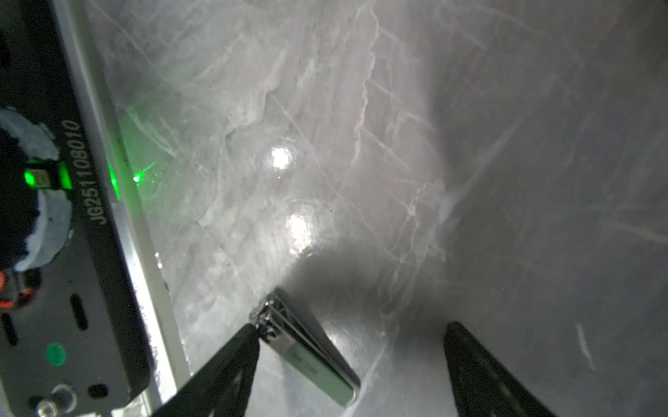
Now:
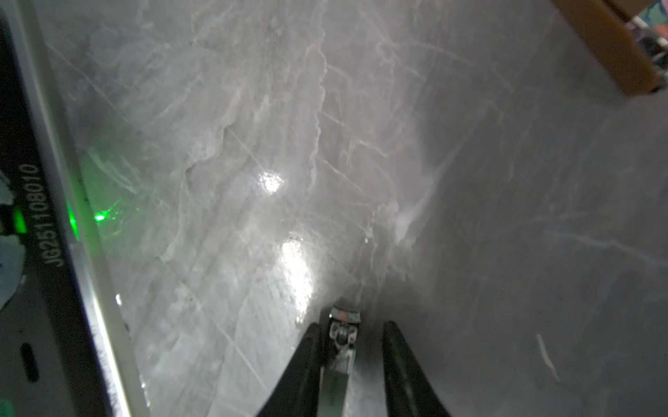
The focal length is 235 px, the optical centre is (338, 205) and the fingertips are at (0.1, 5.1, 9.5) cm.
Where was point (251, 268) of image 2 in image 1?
[289, 238]
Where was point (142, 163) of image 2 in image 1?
[181, 125]
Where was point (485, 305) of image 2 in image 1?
[527, 291]
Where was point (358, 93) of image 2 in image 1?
[410, 61]
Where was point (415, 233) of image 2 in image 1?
[461, 214]
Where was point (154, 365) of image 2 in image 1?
[192, 323]
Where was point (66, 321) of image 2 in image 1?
[111, 276]
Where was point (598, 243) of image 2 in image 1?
[656, 237]
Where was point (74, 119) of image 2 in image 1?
[113, 75]
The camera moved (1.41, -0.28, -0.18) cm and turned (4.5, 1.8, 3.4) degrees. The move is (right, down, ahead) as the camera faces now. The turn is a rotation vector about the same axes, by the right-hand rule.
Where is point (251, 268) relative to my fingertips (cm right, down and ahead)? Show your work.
In image 1: (289, 238)
Lens distortion: small
With the camera's turn undone = (289, 238) rotated by (-4.5, -1.8, -3.4) degrees = (283, 261)
Shift in x = 283 − 251 = 32 px
Pixels from centre = 283 − 338 = -55 px
Depth = (focal length × move right − pixels from centre × move ahead) / shift = (235 × 1.41 − (-55) × (-0.18)) / 32 = (331.35 − 9.9) / 32 = 321.45 / 32 = 10.0 cm
Right of the camera ≈ -3.7 cm
Down from the camera ≈ 2.5 cm
Offset = (right, down, depth) − fingertips = (-3.7, 2.5, 10.0) − (0.1, 5.1, 9.5) = (-3.8, -2.6, 0.5) cm
If I closed now, would that point be between the fingertips? no
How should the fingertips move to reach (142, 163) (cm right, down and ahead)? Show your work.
In image 1: (181, 125)
Lens distortion: small
With the camera's turn undone = (181, 125) rotated by (-4.5, -1.8, -3.4) degrees = (170, 153)
Shift in x = 170 − 142 = 28 px
Pixels from centre = 170 − 338 = -168 px
Depth = (focal length × move right − pixels from centre × move ahead) / shift = (235 × 1.41 − (-168) × (-0.18)) / 28 = (331.35 − 30.24) / 28 = 301.11 / 28 = 10.8 cm
Right of the camera ≈ -9.1 cm
Down from the camera ≈ -1.8 cm
Offset = (right, down, depth) − fingertips = (-9.1, -1.8, 10.8) − (0.1, 5.1, 9.5) = (-9.2, -6.9, 1.3) cm
If I closed now, would that point be between the fingertips? no
